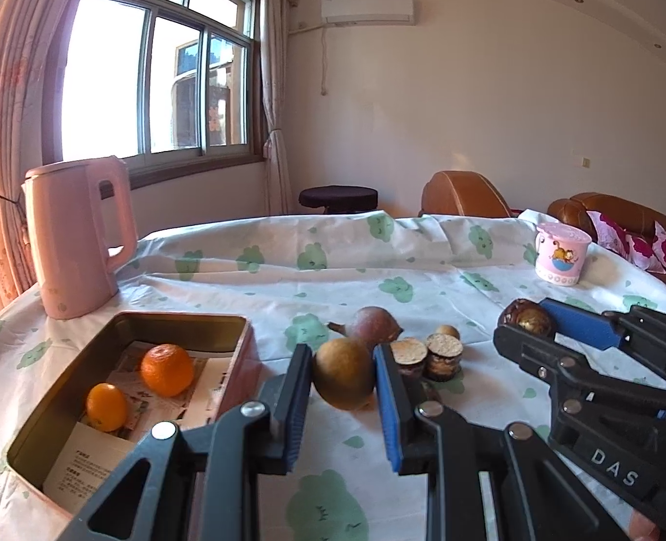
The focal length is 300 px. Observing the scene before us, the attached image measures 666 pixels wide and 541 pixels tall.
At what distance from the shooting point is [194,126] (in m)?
1.58

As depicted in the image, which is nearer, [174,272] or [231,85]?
[174,272]

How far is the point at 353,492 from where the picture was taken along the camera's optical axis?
0.452 ft

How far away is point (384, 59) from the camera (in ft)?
6.68

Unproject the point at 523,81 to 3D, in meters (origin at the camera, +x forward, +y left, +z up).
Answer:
(1.806, -1.643, 1.675)

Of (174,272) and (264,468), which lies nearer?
(264,468)

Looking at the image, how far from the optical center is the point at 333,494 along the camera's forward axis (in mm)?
137

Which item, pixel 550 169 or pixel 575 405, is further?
pixel 550 169

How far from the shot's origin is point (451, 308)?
0.33 metres

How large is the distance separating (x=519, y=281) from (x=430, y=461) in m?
0.42

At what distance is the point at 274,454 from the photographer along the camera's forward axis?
0.211ft

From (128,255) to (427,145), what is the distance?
2419mm

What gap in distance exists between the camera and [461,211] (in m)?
1.26

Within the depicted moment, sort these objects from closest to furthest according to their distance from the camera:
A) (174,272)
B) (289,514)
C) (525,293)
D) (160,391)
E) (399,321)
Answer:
(289,514)
(160,391)
(399,321)
(525,293)
(174,272)

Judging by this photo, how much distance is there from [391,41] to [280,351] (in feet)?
8.89

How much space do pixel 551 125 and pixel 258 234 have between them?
279.9 cm

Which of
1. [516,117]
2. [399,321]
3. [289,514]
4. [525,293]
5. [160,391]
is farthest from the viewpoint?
[516,117]

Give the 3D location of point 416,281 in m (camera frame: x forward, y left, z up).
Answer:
(0.393, -0.113, -0.015)

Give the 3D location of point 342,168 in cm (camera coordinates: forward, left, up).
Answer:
(247.1, -8.0, 88.2)

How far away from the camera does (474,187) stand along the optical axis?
134.1 cm

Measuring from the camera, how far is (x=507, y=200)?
2.24 meters

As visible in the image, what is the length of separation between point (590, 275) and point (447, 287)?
29.6 centimetres

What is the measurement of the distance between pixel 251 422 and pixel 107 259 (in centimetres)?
42.3
